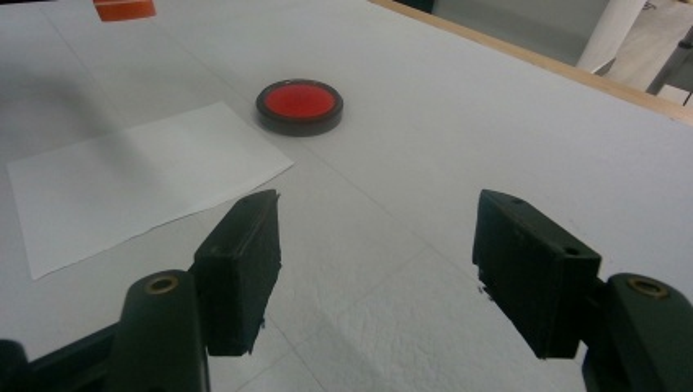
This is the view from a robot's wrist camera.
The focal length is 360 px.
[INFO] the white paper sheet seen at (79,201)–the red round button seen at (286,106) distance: 15 cm
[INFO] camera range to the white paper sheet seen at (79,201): 21 cm
